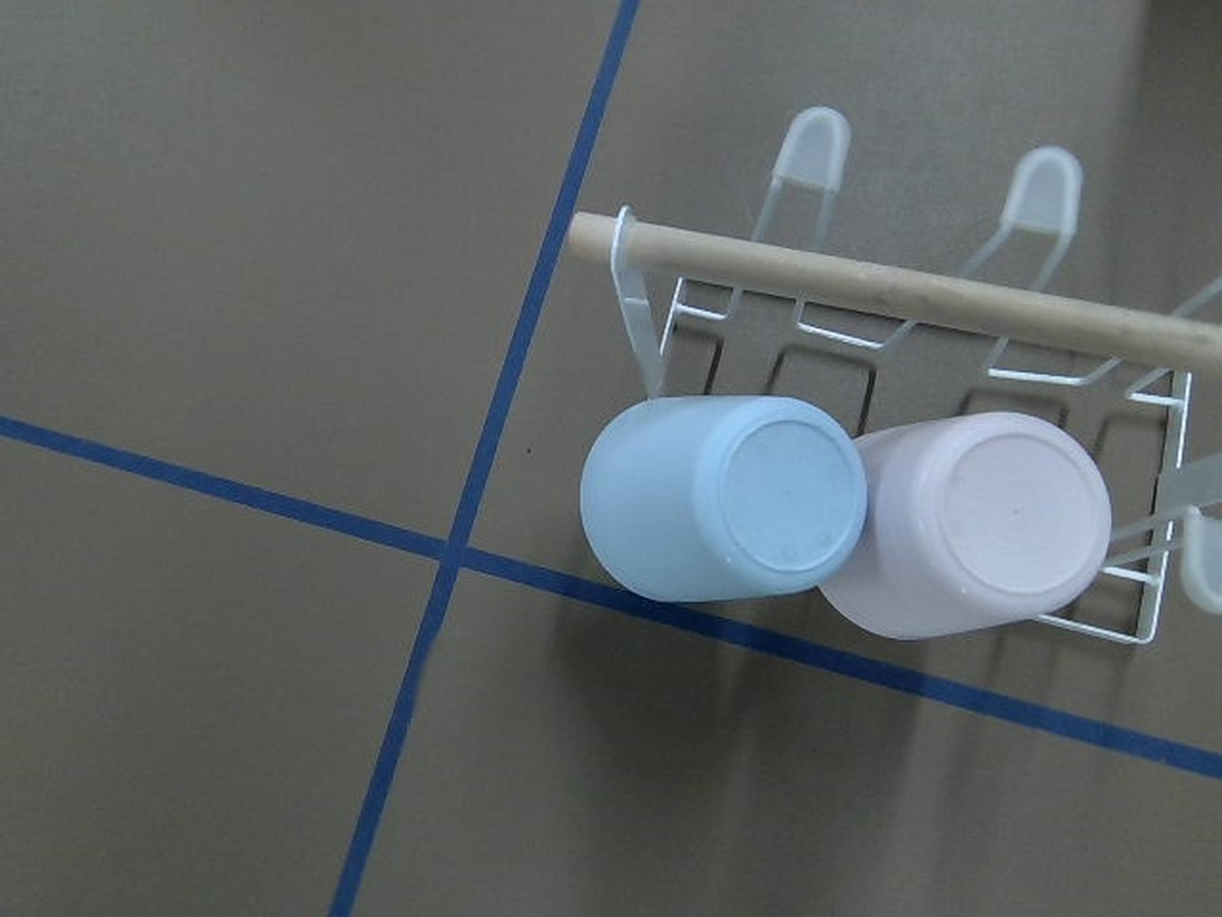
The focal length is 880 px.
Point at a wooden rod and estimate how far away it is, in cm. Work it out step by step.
Position in the image: (1152, 339)
Edges: (920, 322), (929, 273)
Size in pixels = √((929 − 920)² + (322 − 273)²) = 50 px
Real size ≈ 1.3 cm
Distance = focal length × real size / size in pixels = 880 × 1.3 / 50 = 22.9 cm
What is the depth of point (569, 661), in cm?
40.2
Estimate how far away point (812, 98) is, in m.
0.444
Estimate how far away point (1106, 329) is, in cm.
23.1
